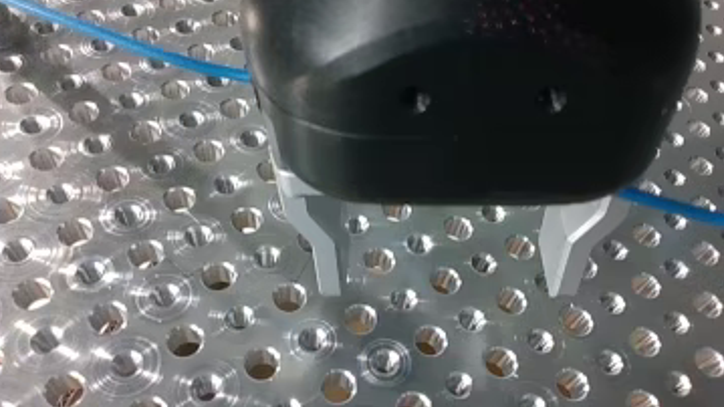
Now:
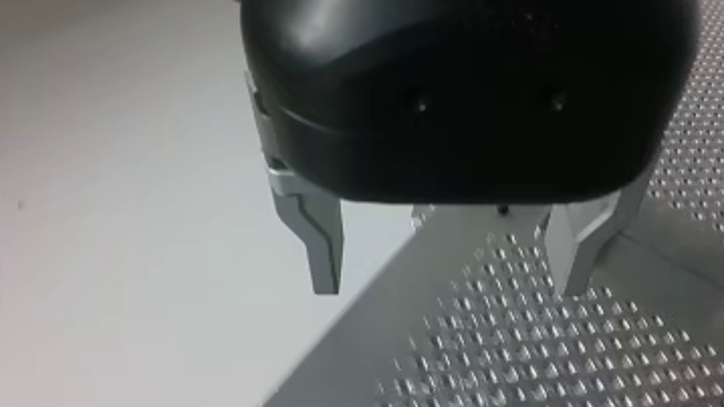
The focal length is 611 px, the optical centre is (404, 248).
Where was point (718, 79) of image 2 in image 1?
out of view
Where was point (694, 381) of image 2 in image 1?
out of view
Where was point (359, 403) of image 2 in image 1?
out of view
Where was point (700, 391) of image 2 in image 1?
out of view
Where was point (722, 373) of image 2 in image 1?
out of view
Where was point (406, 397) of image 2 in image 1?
out of view
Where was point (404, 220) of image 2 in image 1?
out of view
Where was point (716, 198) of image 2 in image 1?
out of view
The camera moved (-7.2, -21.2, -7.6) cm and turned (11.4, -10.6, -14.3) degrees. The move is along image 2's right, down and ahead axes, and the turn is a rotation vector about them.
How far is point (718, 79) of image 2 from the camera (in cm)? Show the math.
Same point in image 1: out of view, so can't triangulate
Depth by eye ≈ 71.1 cm
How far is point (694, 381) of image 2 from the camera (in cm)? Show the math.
Same point in image 1: out of view, so can't triangulate
Depth by eye ≈ 41.9 cm
